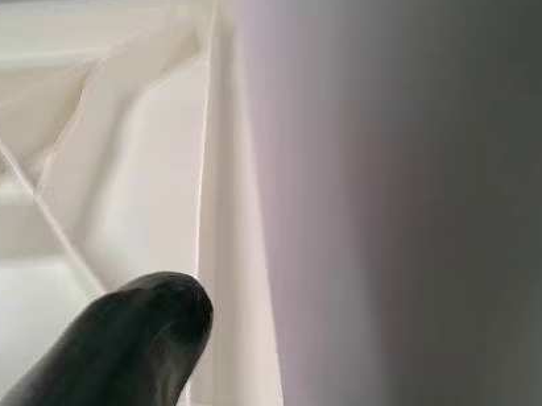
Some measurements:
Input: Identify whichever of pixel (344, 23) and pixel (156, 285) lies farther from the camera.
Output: Pixel (156, 285).
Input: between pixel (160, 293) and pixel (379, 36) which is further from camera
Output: Pixel (160, 293).
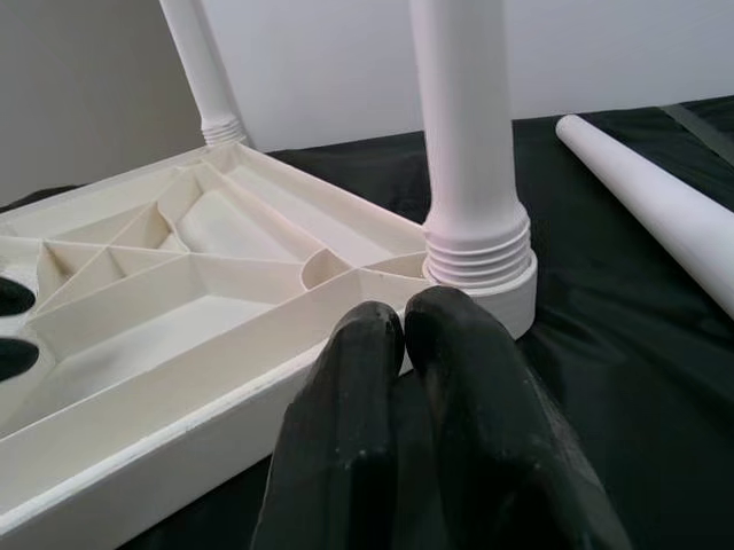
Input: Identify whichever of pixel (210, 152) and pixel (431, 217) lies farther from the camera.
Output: Pixel (210, 152).
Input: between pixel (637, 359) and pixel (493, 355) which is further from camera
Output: Pixel (637, 359).
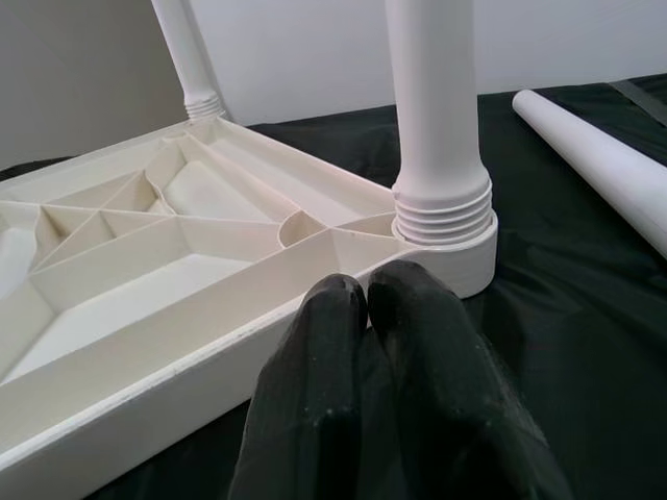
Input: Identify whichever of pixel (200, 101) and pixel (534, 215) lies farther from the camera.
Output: Pixel (200, 101).
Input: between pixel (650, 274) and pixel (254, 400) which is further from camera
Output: Pixel (650, 274).
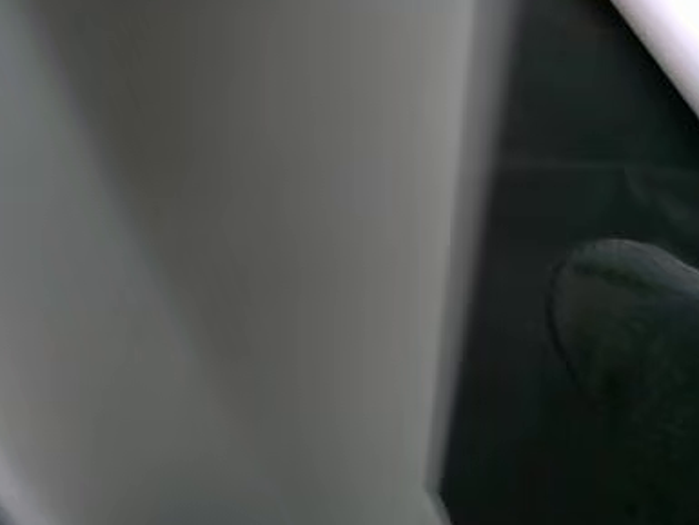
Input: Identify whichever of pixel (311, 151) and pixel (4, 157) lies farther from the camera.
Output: Pixel (311, 151).
